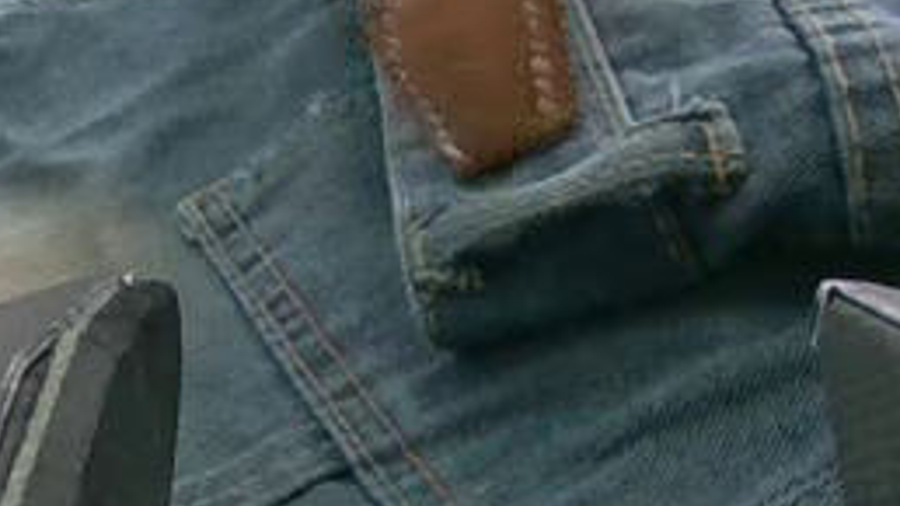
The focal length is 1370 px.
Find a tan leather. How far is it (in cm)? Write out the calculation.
Location: (465, 36)
Endpoints: (393, 73), (559, 18)
Apparent span = √((559 − 393)² + (73 − 18)²) = 175 px
Actual span ≈ 3.0 cm
Distance = focal length × actual span / apparent span = 1370 × 3.0 / 175 = 23.5 cm
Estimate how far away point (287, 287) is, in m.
0.260
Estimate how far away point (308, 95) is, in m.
0.311
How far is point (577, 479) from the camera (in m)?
0.200
